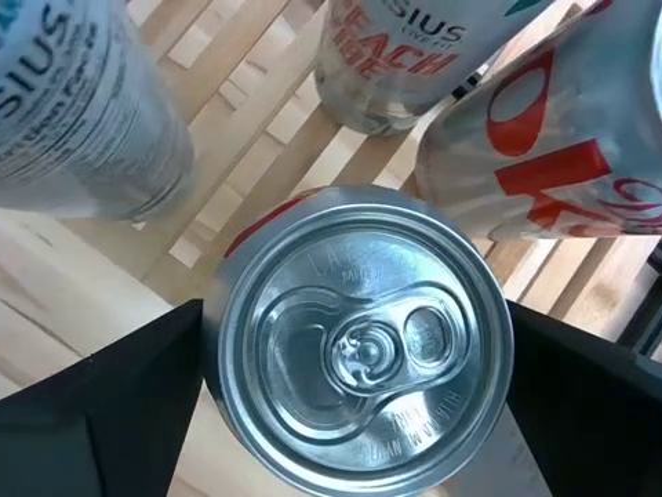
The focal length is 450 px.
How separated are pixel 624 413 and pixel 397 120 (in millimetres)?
139

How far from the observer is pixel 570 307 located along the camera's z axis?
223mm

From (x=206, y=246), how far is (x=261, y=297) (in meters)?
0.124

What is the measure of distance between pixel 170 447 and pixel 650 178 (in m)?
0.113

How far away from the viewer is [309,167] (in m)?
0.203

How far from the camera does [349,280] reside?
83mm

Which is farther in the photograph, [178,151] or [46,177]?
[178,151]

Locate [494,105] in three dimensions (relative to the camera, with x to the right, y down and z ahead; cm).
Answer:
(4.9, -4.3, 13.7)

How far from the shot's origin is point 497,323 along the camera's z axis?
8.7 centimetres

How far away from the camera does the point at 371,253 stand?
8.3 cm

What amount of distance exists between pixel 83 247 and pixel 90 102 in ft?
1.021

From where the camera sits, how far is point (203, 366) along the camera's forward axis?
9.3 cm

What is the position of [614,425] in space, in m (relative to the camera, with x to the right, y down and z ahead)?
(0.043, 0.027, 0.069)

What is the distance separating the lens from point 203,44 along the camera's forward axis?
0.195 m

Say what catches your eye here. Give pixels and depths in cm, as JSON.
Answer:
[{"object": "upright silver can", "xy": [359, 338], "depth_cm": 8.2}]

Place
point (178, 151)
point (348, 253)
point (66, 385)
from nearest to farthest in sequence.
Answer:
point (66, 385), point (348, 253), point (178, 151)

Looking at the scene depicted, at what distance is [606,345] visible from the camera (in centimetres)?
8.1

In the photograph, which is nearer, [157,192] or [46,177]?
[46,177]
